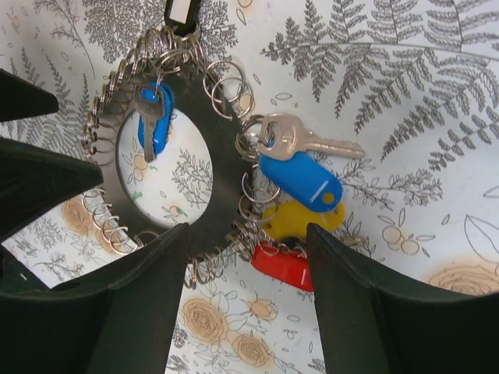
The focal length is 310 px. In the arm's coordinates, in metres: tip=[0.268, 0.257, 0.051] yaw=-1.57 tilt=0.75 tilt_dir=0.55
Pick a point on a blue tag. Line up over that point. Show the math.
Blue tag: at (300, 177)
Going straight down, the gripper lands at: (273, 209)
Gap right in the picture: about 0.018 m
Gap up in the picture: about 0.023 m
Picture right, in the arm's axes = (cos(yaw), sin(yaw)) = (cos(-1.57), sin(-1.57)) = (0.001, -1.000)
Picture up, in the arm's axes = (-sin(yaw), cos(yaw)) = (1.000, 0.001)
Move = gap right * picture right + gap up * picture up = 0.018 * (0.001, -1.000) + 0.023 * (1.000, 0.001) = (0.023, -0.018) m
Target = tip + move = (0.268, 0.257) + (0.023, -0.018) = (0.291, 0.239) m
Distance to move = sqrt(0.023^2 + (-0.018)^2) = 0.029 m
Lined up already (within 0.02 m)? 0.029 >= 0.02, so no
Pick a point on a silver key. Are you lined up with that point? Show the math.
Silver key: at (151, 111)
Going straight down, the gripper lands at: (273, 209)
Gap right in the picture: about -0.082 m
Gap up in the picture: about 0.057 m
Picture right, in the arm's axes = (cos(yaw), sin(yaw)) = (cos(-1.57), sin(-1.57)) = (0.001, -1.000)
Picture up, in the arm's axes = (-sin(yaw), cos(yaw)) = (1.000, 0.001)
Move = gap right * picture right + gap up * picture up = -0.082 * (0.001, -1.000) + 0.057 * (1.000, 0.001) = (0.057, 0.082) m
Target = tip + move = (0.268, 0.257) + (0.057, 0.082) = (0.325, 0.339) m
Distance to move = sqrt(0.057^2 + 0.082^2) = 0.100 m
Lined up (within 0.02 m)? 0.100 >= 0.02, so no
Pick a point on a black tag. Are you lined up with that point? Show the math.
Black tag: at (182, 11)
Going straight down, the gripper lands at: (273, 209)
Gap right in the picture: about -0.056 m
Gap up in the picture: about 0.111 m
Picture right, in the arm's axes = (cos(yaw), sin(yaw)) = (cos(-1.57), sin(-1.57)) = (0.001, -1.000)
Picture up, in the arm's axes = (-sin(yaw), cos(yaw)) = (1.000, 0.001)
Move = gap right * picture right + gap up * picture up = -0.056 * (0.001, -1.000) + 0.111 * (1.000, 0.001) = (0.111, 0.056) m
Target = tip + move = (0.268, 0.257) + (0.111, 0.056) = (0.379, 0.313) m
Distance to move = sqrt(0.111^2 + 0.056^2) = 0.124 m
Lined up (within 0.02 m)? 0.124 >= 0.02, so no
